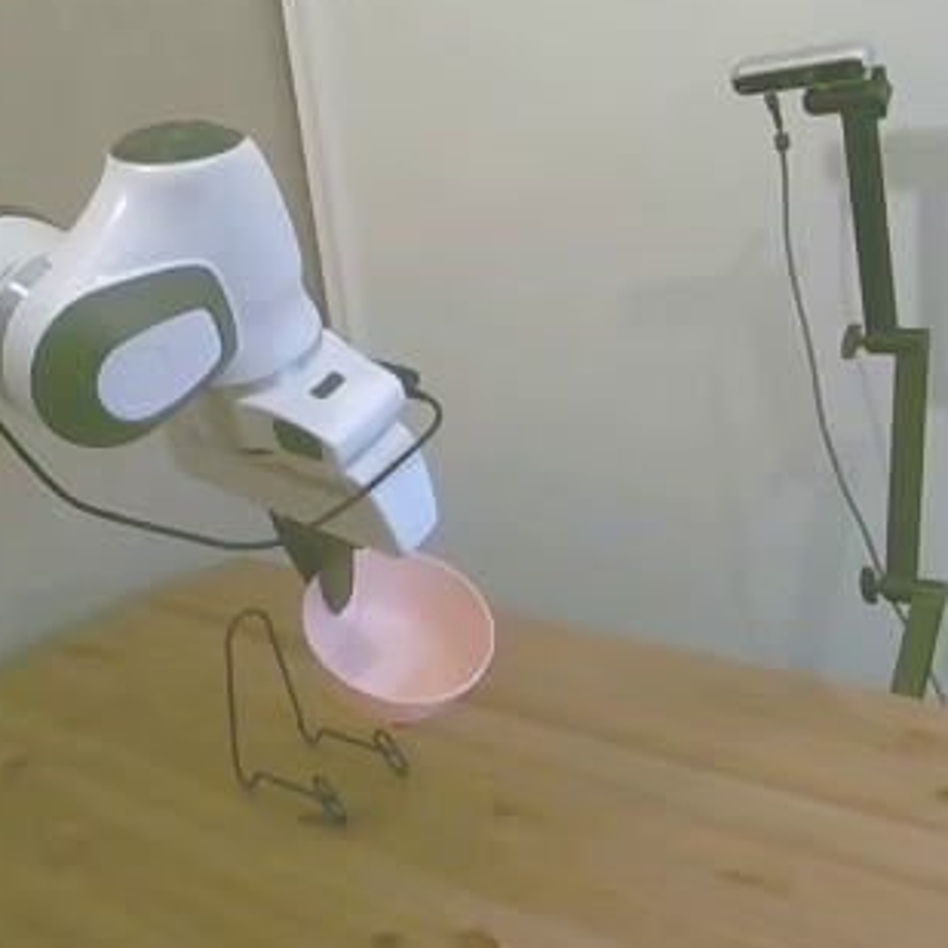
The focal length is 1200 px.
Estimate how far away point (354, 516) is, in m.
0.703
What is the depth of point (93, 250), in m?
0.583
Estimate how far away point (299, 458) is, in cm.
68.0
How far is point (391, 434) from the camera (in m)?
0.679
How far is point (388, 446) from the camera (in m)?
0.674
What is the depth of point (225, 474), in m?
0.771
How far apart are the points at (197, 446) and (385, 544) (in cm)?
15.3
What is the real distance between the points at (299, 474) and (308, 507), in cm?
2.5
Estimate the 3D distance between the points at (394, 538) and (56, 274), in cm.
23.6
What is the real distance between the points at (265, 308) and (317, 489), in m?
0.125
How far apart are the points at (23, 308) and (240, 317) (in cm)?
11.1
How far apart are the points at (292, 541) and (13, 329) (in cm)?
26.6
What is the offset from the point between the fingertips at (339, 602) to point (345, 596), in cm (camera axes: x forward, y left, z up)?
-1.2, -0.5, 0.6
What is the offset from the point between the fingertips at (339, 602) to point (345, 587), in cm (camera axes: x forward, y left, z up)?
-1.7, -0.5, 1.3
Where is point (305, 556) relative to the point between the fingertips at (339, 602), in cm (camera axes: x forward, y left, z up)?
-3.4, 2.0, 3.5
